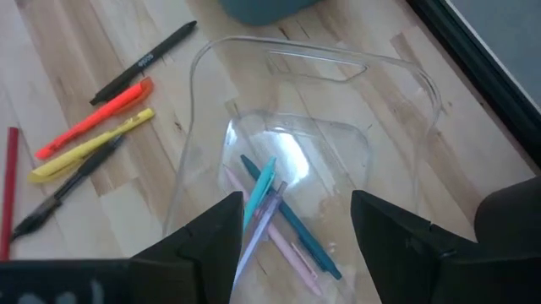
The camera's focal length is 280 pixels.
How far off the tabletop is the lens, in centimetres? 27 centimetres
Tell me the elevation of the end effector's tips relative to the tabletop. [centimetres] 16 centimetres
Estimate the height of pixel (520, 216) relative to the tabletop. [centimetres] 6 centimetres
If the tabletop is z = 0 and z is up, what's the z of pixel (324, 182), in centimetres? 0 centimetres
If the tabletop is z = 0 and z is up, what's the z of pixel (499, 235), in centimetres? 3 centimetres
